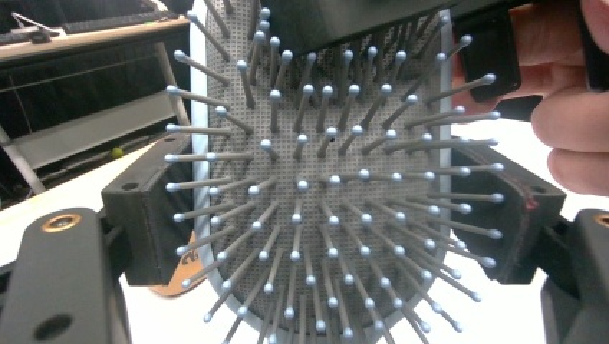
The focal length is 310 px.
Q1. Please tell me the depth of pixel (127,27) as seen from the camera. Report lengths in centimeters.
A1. The depth is 119.5 centimeters.

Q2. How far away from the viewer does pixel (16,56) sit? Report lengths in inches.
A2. Approximately 32.5 inches.

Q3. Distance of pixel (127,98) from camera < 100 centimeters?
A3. Nope.

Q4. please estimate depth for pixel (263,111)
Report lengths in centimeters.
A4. 9.6 centimeters from the camera.

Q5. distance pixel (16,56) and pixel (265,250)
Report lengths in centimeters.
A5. ~110.3 centimeters

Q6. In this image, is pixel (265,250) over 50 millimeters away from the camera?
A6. Yep.

